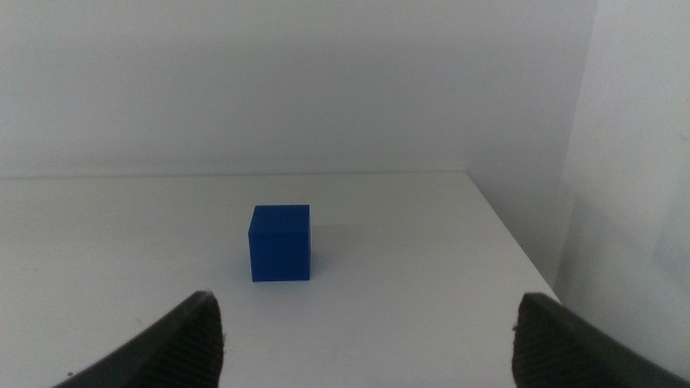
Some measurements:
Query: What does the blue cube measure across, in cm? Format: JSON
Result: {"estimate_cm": 5.0}
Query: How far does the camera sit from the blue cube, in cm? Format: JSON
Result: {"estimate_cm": 40.8}
